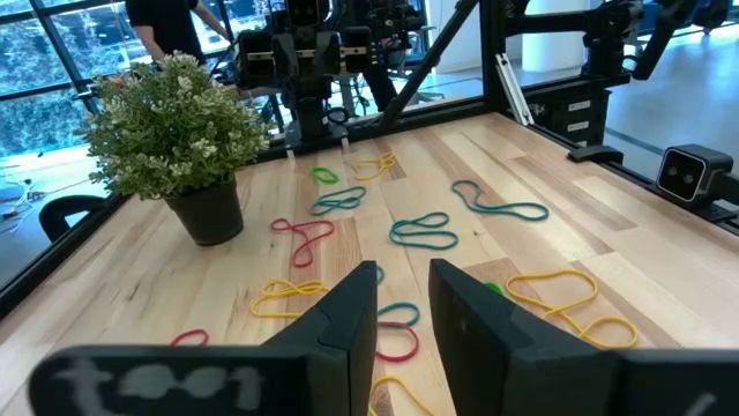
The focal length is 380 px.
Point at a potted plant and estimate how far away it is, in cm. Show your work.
Pixel: (173, 136)
Opposite edges: (142, 199), (213, 81)
Apparent size = sqrt((213 - 142)**2 + (199 - 81)**2) = 138 px
Real size ~ 14.3 cm
Distance = focal length * real size / apparent size = 380 * 14.3 / 138 = 39.4 cm
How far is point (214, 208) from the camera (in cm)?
45.3
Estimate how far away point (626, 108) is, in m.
2.741
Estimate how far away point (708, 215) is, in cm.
34.5
